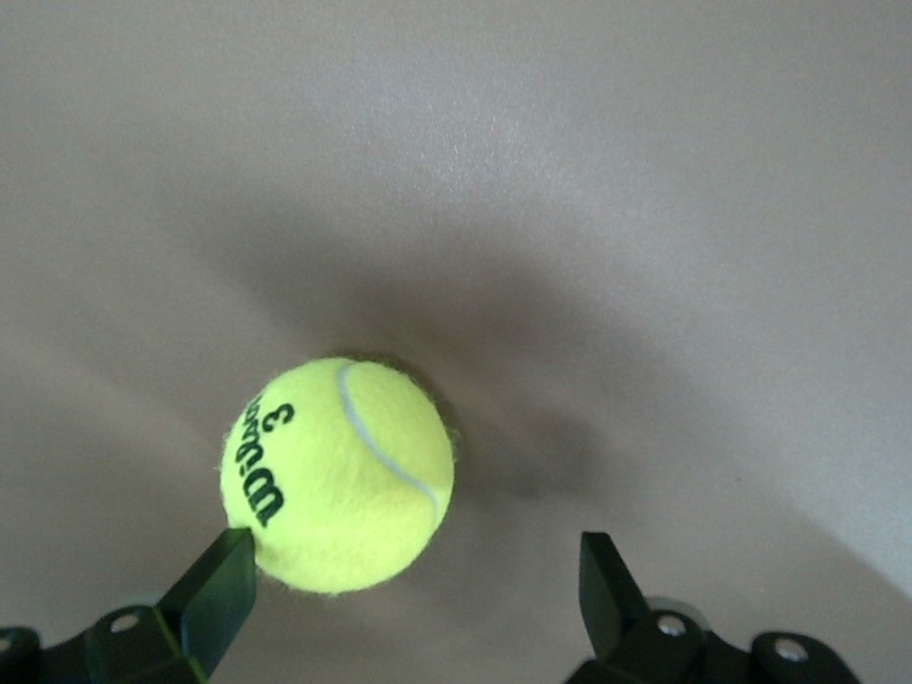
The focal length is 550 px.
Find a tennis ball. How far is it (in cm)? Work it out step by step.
Pixel: (337, 462)
Edge pixels: (257, 555), (421, 391)
Size in pixels = √((421 - 257)² + (555 - 391)²) = 232 px
True size ≈ 6.4 cm
Distance from the camera = focal length · true size / size in pixels = 550 · 6.4 / 232 = 15.2 cm
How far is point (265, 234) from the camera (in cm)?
18.2
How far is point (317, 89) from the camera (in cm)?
17.2
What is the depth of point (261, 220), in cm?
18.1
